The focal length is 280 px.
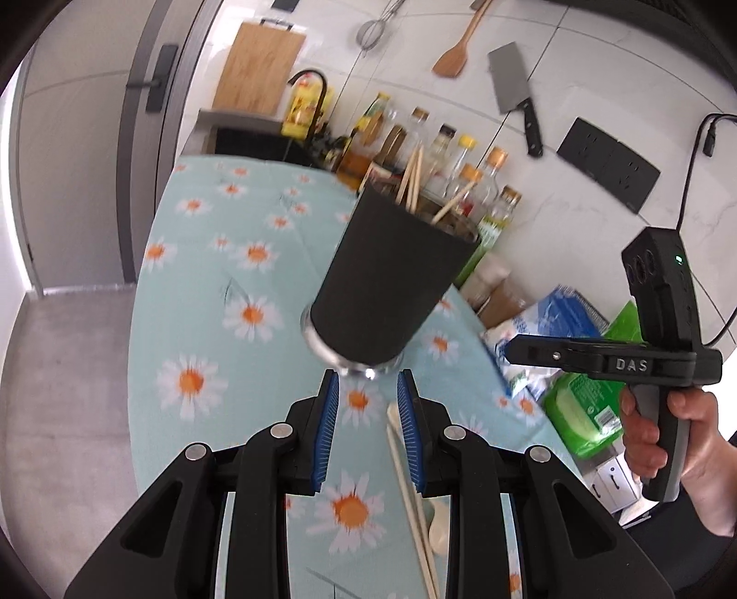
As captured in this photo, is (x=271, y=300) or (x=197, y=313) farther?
(x=271, y=300)

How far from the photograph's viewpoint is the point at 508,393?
0.343 metres

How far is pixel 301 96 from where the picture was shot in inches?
32.02

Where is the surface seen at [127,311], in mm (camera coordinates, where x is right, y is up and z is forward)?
(-1164, -14, 998)

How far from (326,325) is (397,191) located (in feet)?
0.457

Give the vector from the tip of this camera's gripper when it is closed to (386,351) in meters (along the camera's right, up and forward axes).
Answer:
(0.015, -0.005, 0.132)

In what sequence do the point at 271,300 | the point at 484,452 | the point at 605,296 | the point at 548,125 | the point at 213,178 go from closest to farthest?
the point at 484,452 → the point at 271,300 → the point at 605,296 → the point at 548,125 → the point at 213,178

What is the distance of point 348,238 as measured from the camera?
218mm

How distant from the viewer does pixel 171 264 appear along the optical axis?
0.262 metres

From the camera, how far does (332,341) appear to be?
260 mm

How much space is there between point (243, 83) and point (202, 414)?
1.069 m

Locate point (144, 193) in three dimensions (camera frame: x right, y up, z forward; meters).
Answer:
(-0.929, 0.471, 0.824)

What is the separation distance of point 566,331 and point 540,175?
265mm

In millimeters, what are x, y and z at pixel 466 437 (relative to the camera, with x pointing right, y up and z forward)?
(28, -37, 73)

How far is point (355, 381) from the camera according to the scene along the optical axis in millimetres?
264

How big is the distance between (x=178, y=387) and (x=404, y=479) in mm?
197

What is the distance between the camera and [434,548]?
0.523 feet

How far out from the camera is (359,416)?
0.238m

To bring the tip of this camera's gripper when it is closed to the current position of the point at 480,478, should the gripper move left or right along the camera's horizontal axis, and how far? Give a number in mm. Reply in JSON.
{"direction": "right", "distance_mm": 27}

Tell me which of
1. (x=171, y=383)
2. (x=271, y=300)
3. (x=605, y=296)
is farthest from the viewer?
(x=605, y=296)

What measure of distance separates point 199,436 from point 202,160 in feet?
1.902

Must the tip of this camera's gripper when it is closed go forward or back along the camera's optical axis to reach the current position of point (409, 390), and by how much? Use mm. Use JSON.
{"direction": "back", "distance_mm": 27}

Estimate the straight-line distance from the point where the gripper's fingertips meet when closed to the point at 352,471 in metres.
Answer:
0.115

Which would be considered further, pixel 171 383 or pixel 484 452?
pixel 171 383

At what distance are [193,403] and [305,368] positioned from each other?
0.349 feet

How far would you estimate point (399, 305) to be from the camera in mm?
220

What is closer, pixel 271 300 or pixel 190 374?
pixel 190 374
